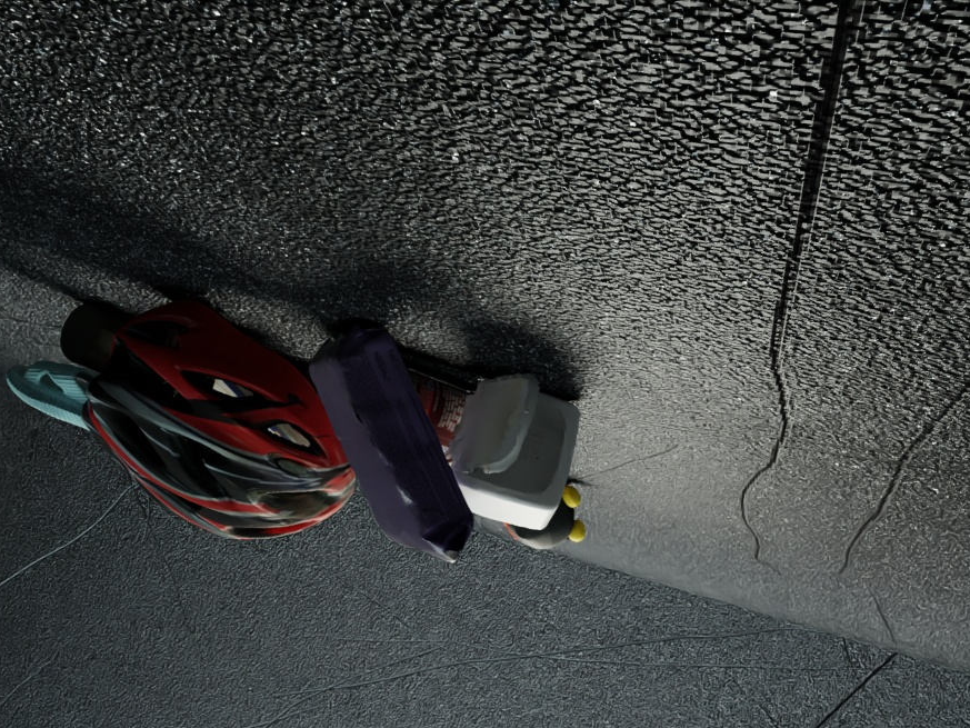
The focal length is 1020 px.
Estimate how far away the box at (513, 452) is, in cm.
83.5
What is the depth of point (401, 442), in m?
0.82
